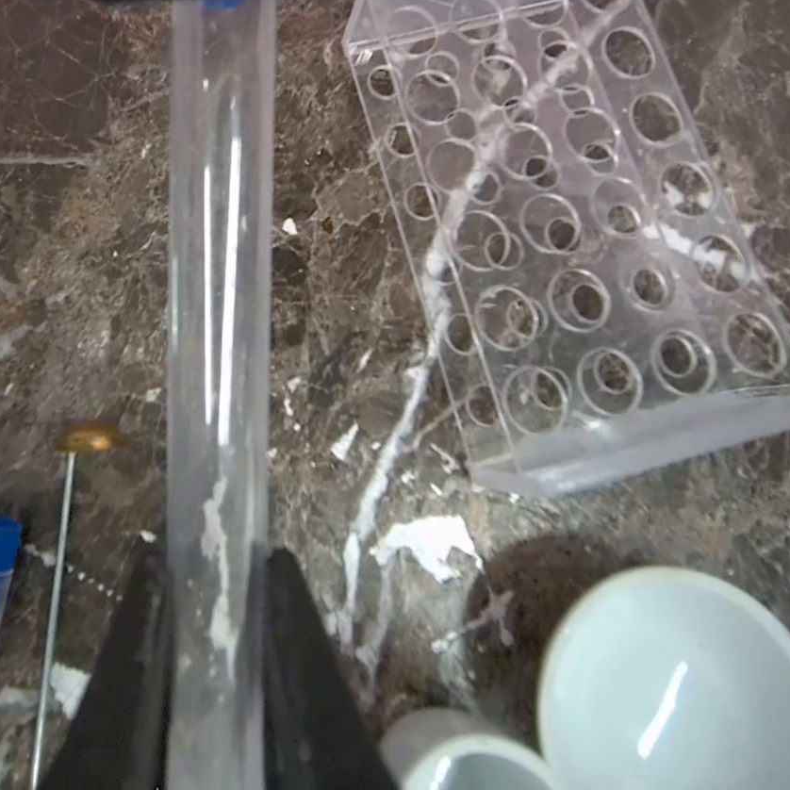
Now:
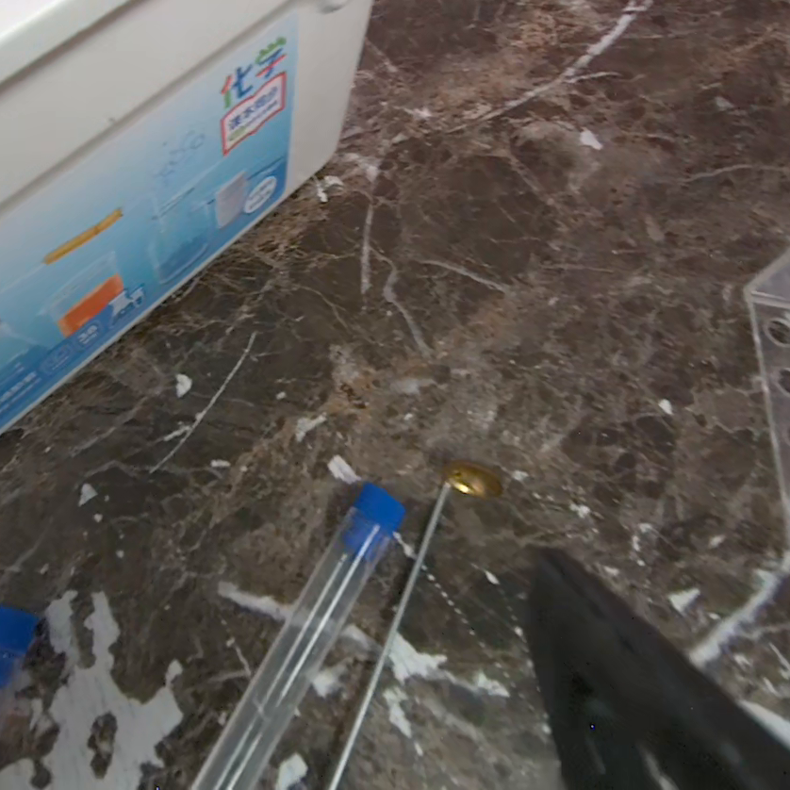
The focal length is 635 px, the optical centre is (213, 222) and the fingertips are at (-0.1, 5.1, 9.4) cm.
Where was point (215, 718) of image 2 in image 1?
out of view
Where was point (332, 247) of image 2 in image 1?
out of view
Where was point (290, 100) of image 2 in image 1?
out of view
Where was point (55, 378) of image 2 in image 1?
out of view
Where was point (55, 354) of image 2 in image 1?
out of view
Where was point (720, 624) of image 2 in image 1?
[383, 451]
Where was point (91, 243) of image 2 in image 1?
out of view
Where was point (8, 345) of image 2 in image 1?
out of view
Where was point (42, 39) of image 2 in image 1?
out of view
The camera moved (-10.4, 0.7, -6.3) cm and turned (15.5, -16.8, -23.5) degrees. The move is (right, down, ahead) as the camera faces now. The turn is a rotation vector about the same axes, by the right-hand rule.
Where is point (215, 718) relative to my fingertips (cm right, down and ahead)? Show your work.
Match in image 1: out of view, so can't triangulate
Depth: about 19.9 cm
Right of the camera: about 0.1 cm
Down from the camera: about 14.6 cm
From the fingertips = (right, down, depth) - fingertips = (0.1, 14.6, 19.9) - (-0.1, 5.1, 9.4) = (0.2, 9.5, 10.5) cm
Between the fingers? no
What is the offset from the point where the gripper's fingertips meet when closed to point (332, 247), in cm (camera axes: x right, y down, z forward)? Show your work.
Match in image 1: out of view, so can't triangulate
Depth: about 28.2 cm
Right of the camera = (x - centre x) * depth / focal length = (332 - 213) * 28.2 / 635 = 5.3 cm
Down from the camera = (y - centre y) * depth / focal length = (247 - 222) * 28.2 / 635 = 1.1 cm
From the fingertips = (right, down, depth) - fingertips = (5.3, 1.1, 28.2) - (-0.1, 5.1, 9.4) = (5.4, -4.0, 18.8) cm
Between the fingers? no
